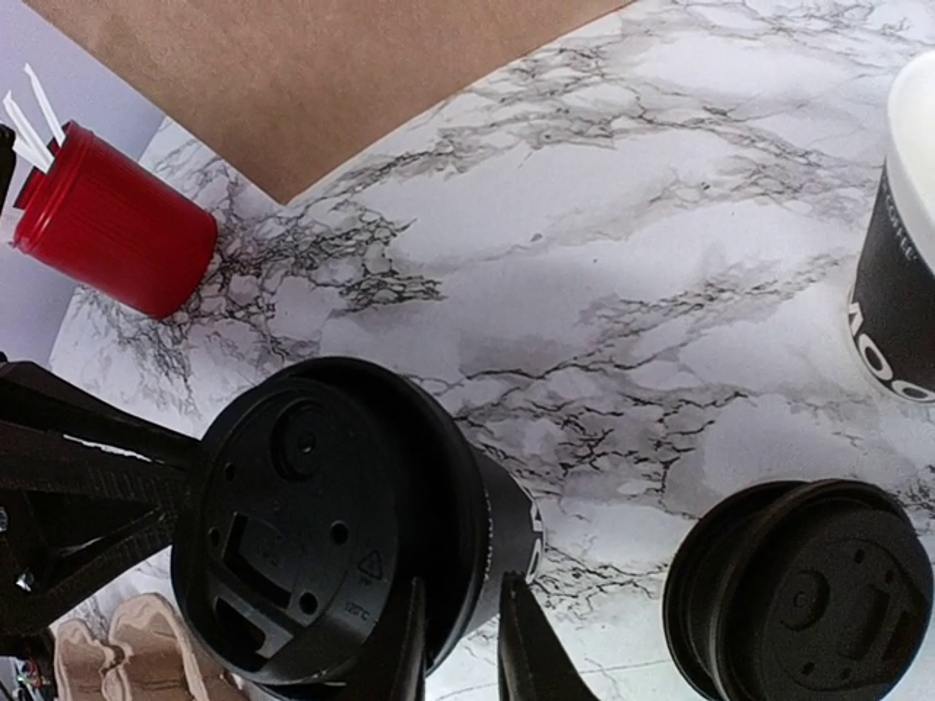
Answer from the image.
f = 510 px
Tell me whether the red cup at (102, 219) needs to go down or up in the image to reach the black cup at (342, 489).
down

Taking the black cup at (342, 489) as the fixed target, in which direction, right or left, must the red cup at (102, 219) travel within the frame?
right

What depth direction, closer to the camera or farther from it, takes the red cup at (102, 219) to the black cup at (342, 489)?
closer

